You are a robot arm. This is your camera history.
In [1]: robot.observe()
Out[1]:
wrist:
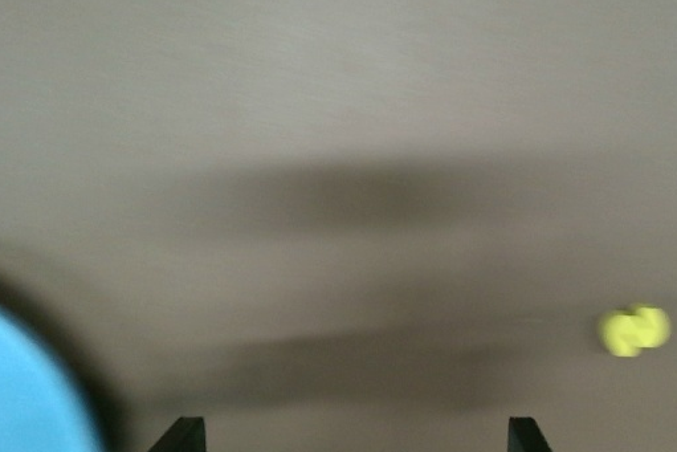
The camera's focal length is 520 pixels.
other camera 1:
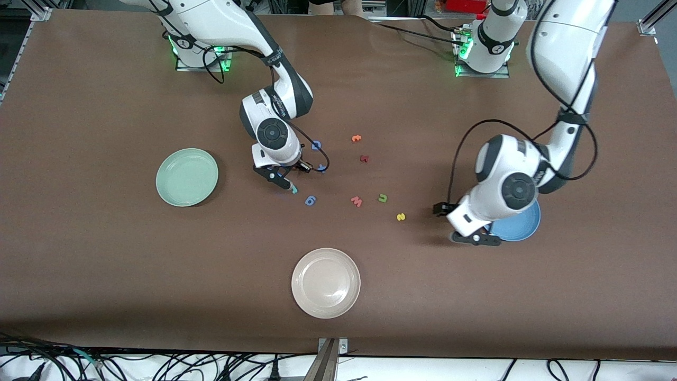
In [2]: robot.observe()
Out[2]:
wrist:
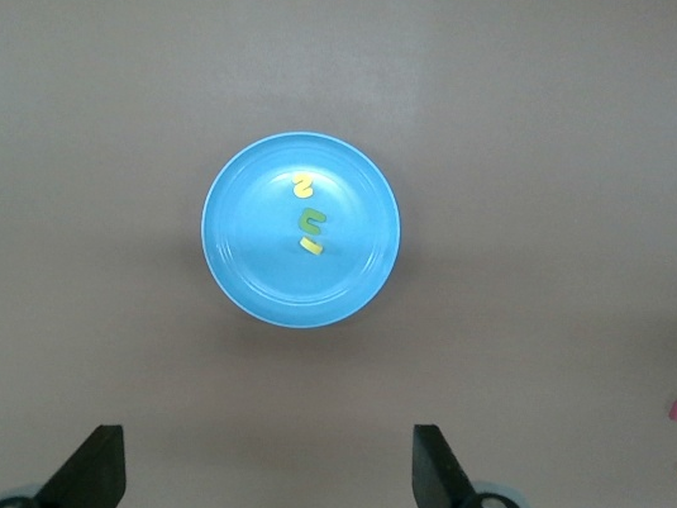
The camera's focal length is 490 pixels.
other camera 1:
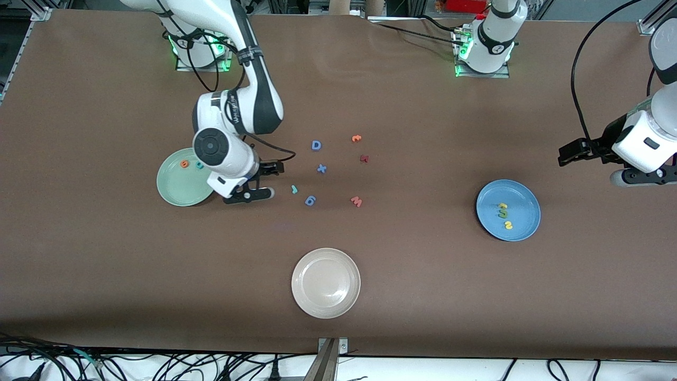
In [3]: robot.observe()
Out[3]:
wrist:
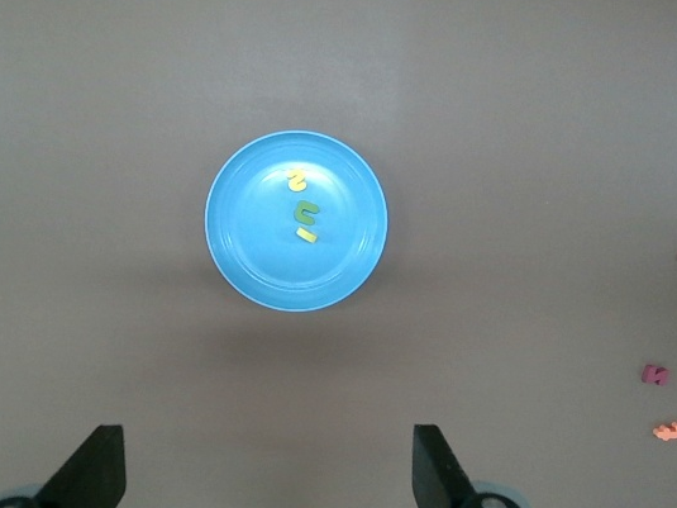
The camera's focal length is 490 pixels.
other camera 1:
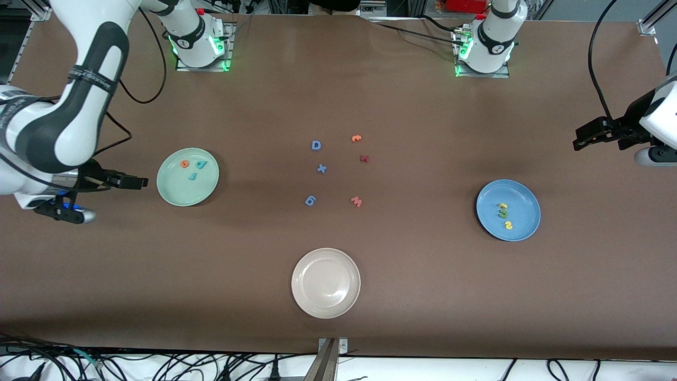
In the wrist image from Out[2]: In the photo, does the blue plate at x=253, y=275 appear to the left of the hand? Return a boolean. true
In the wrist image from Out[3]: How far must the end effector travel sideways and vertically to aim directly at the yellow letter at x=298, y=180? 6 mm right and 105 mm up.
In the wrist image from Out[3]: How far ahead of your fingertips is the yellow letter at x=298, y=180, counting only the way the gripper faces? 385 mm more.
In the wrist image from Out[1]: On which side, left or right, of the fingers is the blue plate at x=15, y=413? That's left.
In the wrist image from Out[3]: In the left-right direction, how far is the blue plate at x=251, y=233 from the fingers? 46 mm left or so.
